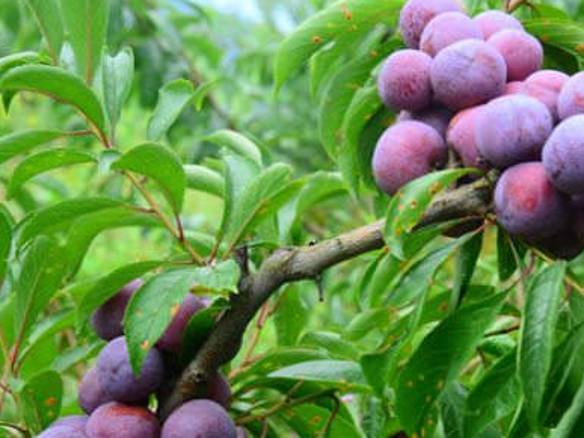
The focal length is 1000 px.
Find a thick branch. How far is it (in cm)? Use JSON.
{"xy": [301, 271], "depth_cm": 52.5}
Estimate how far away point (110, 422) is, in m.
0.53
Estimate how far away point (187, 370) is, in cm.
54.2
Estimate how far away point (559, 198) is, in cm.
48.3
